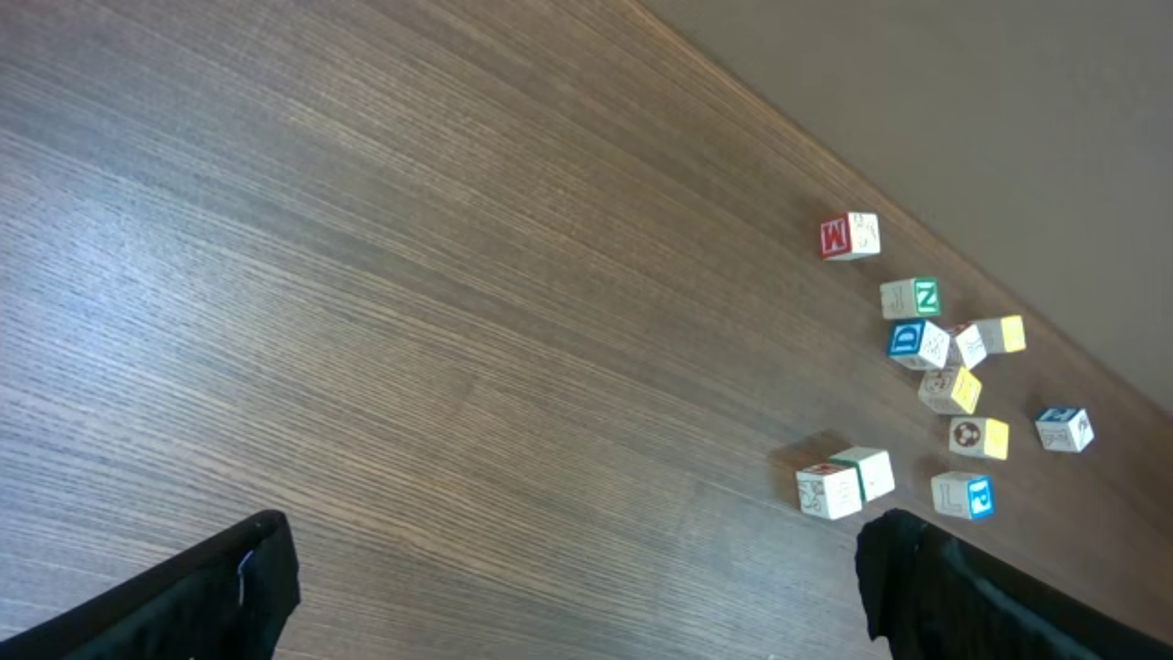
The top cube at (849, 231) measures 4.0 cm across.
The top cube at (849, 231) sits 43.5 cm from the camera.
